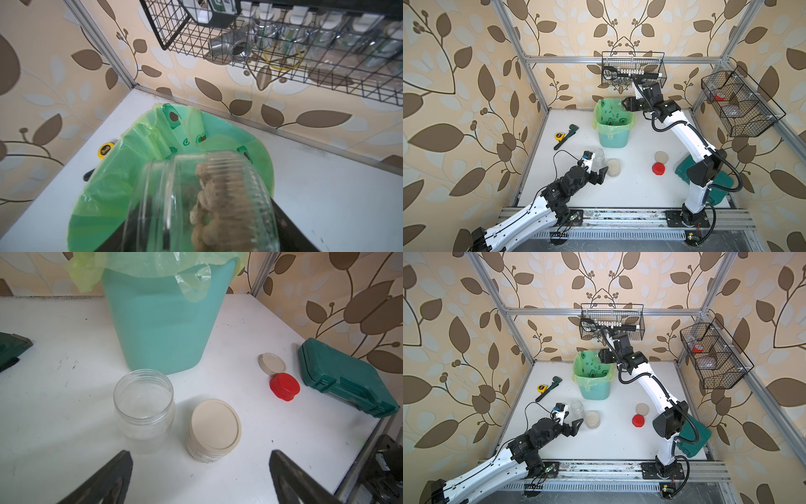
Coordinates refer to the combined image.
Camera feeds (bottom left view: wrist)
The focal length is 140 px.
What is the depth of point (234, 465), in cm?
25.1
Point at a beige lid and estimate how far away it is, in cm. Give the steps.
Pixel: (214, 427)
Edges: (188, 427), (241, 427)
Size in the image = 241 - 188 = 53 px
Real size ~ 8.0 cm
Depth = focal length * real size / size in the image = 140 * 8.0 / 53 = 21.1 cm
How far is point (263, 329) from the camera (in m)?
0.568
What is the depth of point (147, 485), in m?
0.207
